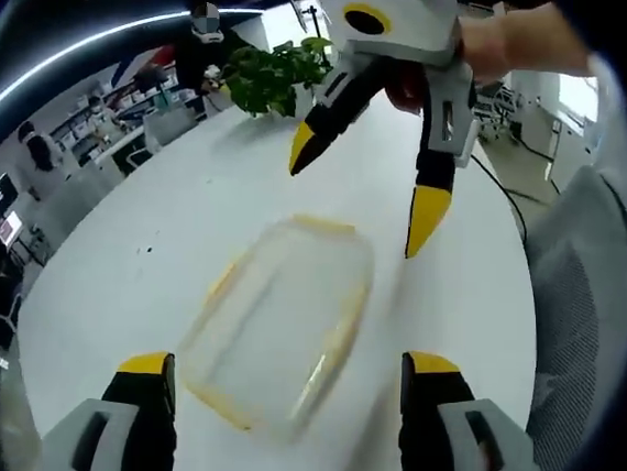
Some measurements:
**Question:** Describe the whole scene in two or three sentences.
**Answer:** A clear, shallow object with yellowish edges lies on a white tabletop, between the yellow-tipped jaws at the bottom of the view. Another gripper with yellow tips reaches in from the top, with a hand beside it, and a leafy green plant stands at the far side of the table. Behind it is a bright room with people, desks and chairs.

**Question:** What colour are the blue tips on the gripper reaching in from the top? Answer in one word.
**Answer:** Yellow

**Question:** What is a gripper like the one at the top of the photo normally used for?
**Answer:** It is used to grasp, hold and move objects.

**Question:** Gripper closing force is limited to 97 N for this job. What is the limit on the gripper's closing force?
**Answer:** 97 N

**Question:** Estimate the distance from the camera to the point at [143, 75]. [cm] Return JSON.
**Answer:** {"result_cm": 233.1}

